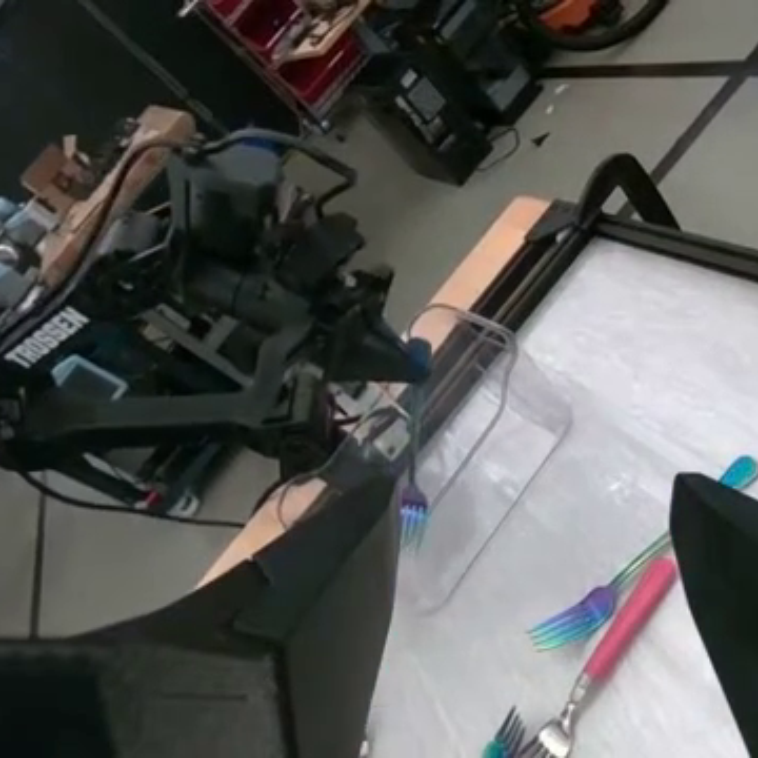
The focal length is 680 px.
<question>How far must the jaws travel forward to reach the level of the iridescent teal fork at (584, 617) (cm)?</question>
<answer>roughly 30.7 cm</answer>
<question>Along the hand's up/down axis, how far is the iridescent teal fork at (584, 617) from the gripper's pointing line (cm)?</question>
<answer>27.8 cm down</answer>
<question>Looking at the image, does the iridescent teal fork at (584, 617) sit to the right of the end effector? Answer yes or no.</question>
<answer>yes</answer>
